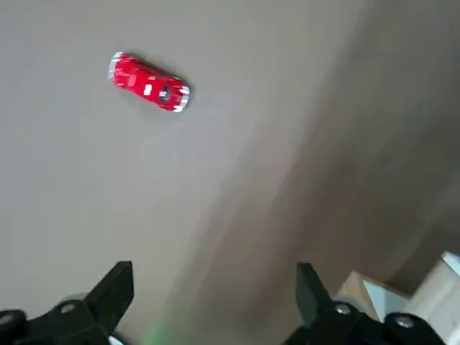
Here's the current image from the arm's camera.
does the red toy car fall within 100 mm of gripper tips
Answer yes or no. no
